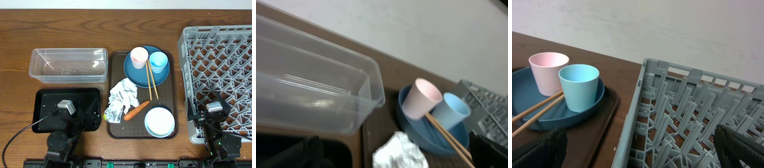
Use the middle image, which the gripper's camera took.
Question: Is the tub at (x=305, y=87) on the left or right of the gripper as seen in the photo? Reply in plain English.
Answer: left

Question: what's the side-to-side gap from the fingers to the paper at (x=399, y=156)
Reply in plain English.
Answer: That's 0.3 inches to the right.

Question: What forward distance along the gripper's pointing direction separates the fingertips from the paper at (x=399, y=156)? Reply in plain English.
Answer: 4.9 inches or so.

